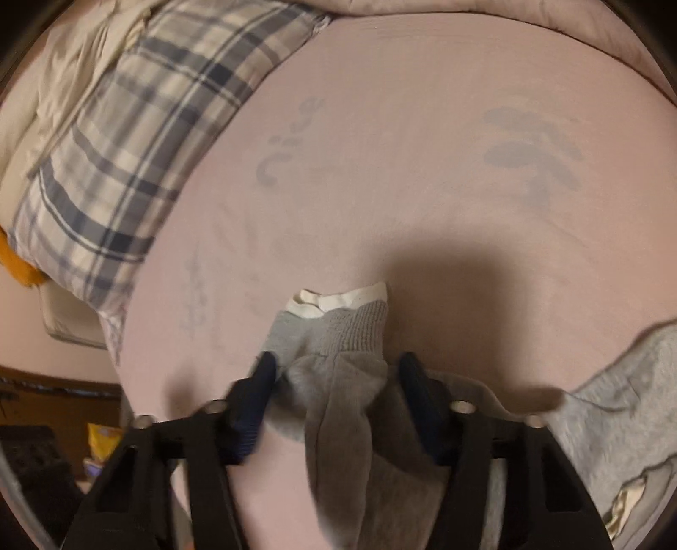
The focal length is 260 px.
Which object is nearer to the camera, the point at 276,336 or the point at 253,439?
the point at 253,439

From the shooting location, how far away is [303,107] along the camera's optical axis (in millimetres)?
243

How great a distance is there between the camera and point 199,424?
0.07 metres

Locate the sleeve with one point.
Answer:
(338, 338)

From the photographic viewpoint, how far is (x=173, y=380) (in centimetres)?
23.1

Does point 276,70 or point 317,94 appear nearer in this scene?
point 317,94

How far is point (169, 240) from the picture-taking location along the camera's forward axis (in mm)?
300

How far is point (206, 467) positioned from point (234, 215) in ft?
0.77

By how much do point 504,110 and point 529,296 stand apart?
152 millimetres

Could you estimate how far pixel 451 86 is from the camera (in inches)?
6.52

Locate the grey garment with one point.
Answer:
[626,406]

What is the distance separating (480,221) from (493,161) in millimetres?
50

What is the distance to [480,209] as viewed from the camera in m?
0.14

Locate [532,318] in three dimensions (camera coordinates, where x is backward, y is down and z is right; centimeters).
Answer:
(-11.2, 1.5, 10.4)

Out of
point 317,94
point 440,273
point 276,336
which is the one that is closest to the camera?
point 440,273

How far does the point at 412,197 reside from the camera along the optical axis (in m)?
0.16

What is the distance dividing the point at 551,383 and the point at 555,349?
19 millimetres

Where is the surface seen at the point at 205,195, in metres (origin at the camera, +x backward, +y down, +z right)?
(-0.280, -0.118, -0.166)

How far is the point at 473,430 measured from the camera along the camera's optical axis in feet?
0.20
